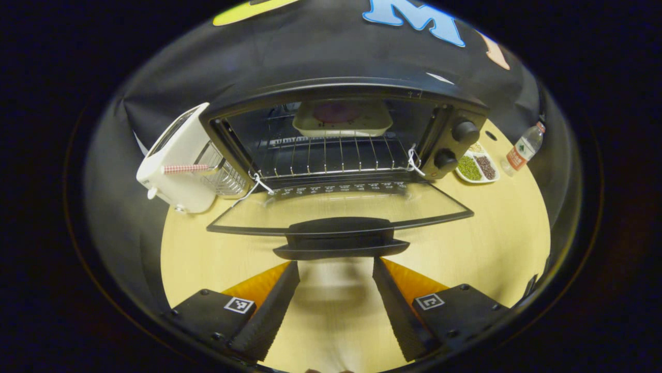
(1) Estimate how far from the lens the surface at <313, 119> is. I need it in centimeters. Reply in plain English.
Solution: Seen from the camera, the surface at <313, 119> lies at a depth of 25.6 centimeters.
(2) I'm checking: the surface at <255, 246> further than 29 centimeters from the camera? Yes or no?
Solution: No
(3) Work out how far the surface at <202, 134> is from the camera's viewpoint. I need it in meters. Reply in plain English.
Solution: In this image, the depth of the surface at <202, 134> is roughly 0.237 meters.
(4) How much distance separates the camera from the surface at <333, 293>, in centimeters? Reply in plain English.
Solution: The surface at <333, 293> lies at roughly 18.4 centimeters from the camera.
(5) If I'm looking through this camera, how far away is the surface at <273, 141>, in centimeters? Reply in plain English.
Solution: The surface at <273, 141> is at a depth of 26.7 centimeters.
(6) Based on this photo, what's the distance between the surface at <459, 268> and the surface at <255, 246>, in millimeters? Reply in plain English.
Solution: The surface at <459, 268> and the surface at <255, 246> sit about 331 millimeters from each other.
